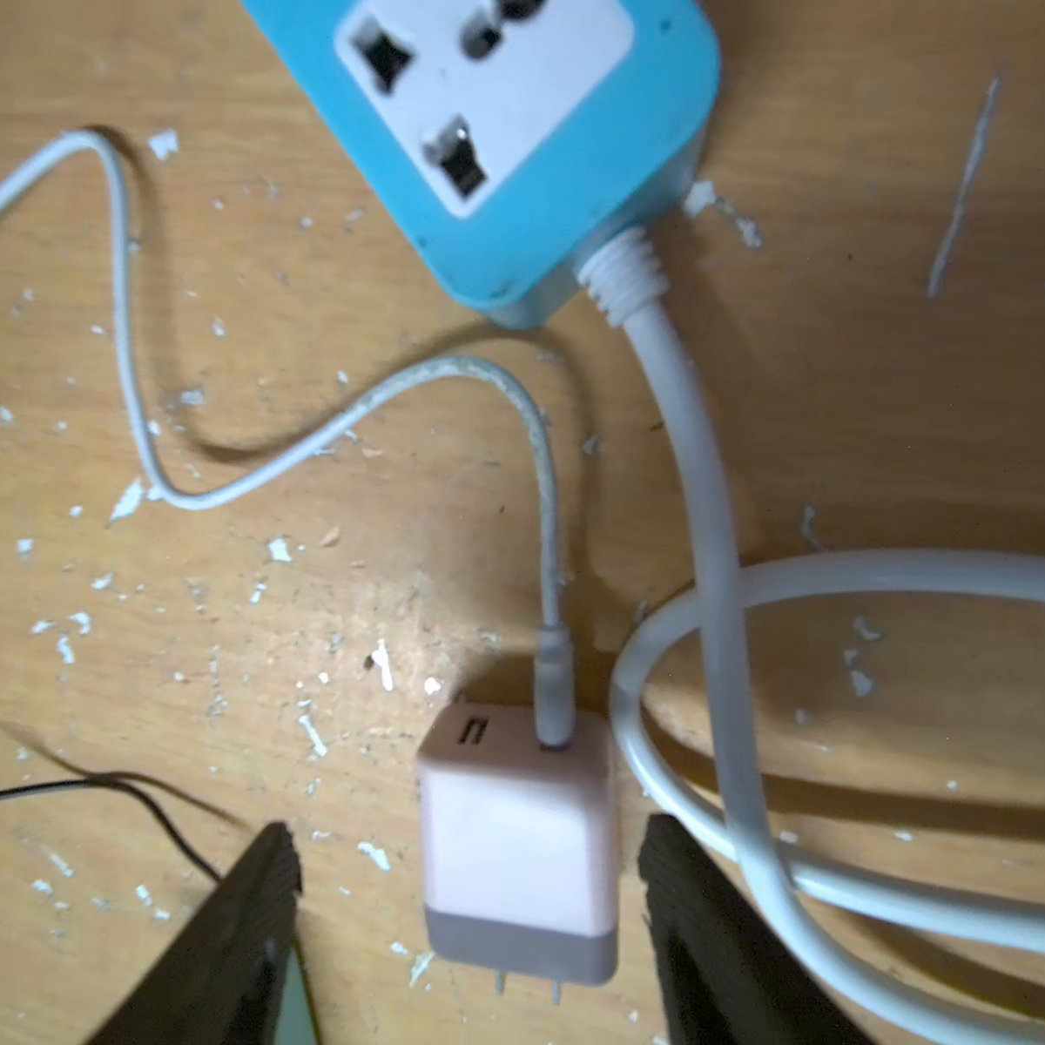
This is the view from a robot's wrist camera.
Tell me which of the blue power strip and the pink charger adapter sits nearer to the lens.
blue power strip
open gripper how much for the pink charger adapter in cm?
3.9
